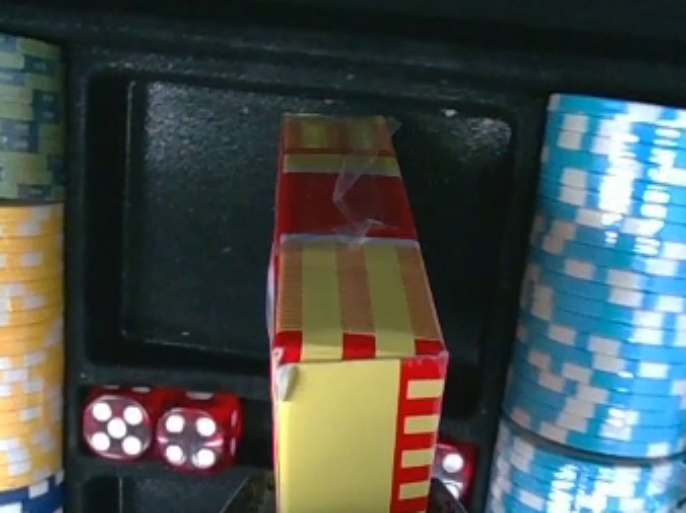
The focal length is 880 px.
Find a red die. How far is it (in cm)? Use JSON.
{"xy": [201, 418], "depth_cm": 20.7}
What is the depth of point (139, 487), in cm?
23.4
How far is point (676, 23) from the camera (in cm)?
15.7
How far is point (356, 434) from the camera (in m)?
0.103
